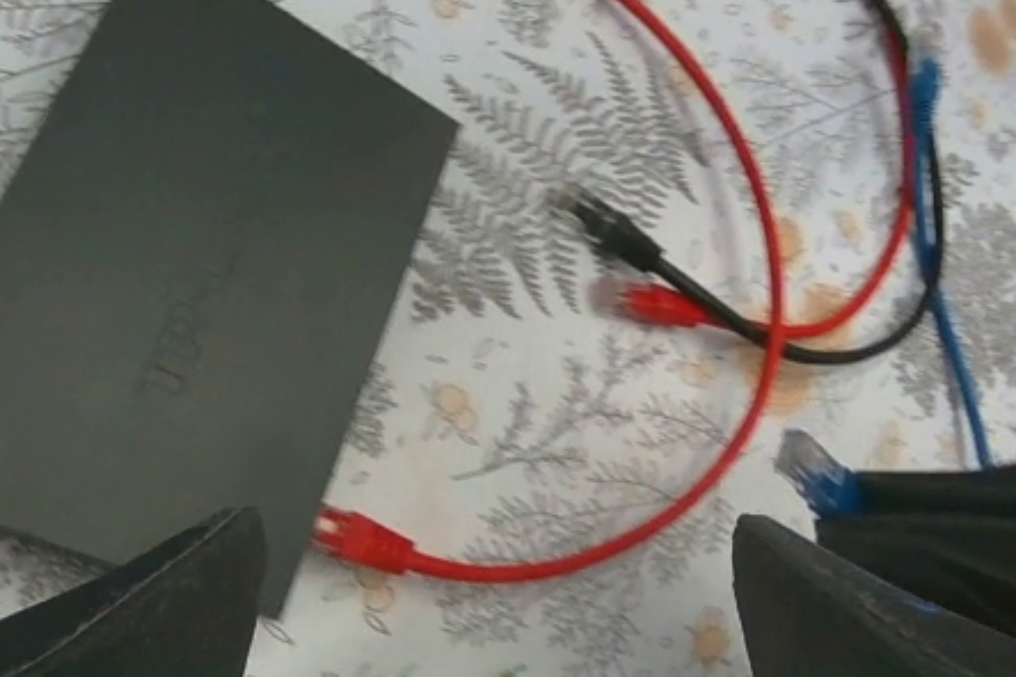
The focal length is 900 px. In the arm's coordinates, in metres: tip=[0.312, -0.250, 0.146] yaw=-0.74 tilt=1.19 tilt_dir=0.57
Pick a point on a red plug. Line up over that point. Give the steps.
Red plug: pixel (351, 538)
Where the gripper would land: (292, 571)
Gap right in the picture ≈ 0.018 m
Gap up in the picture ≈ 0.010 m
Picture right, in the arm's axes = (cos(yaw), sin(yaw)) = (cos(-0.74), sin(-0.74)) = (0.738, -0.674)
Picture up, in the arm's axes = (-sin(yaw), cos(yaw)) = (0.674, 0.738)
Move = gap right · picture right + gap up · picture up = 0.018 · (0.738, -0.674) + 0.010 · (0.674, 0.738) = (0.020, -0.005) m
Goal = tip + move = (0.312, -0.250) + (0.020, -0.005) = (0.332, -0.255) m
Length of the move = √(0.020² + (-0.005)²) = 0.021 m
Lined up already (within 0.02 m)? 0.021 ≥ 0.02, so no
